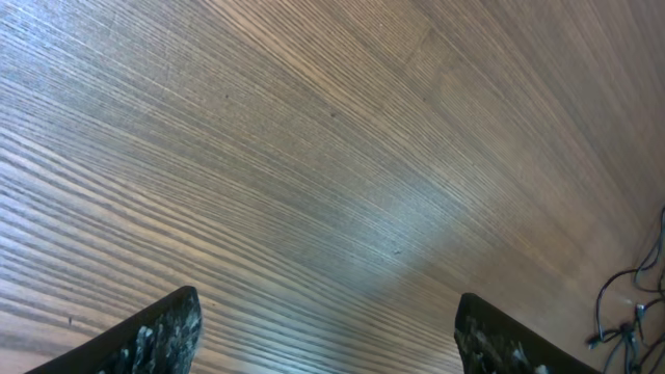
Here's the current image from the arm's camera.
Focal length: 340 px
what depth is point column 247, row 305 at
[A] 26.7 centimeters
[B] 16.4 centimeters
A
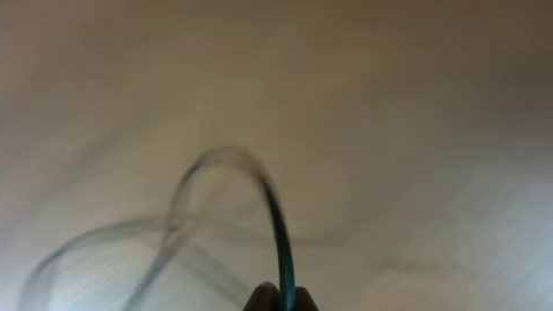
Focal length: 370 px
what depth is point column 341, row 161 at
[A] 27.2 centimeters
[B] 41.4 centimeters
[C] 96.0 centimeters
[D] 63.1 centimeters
A
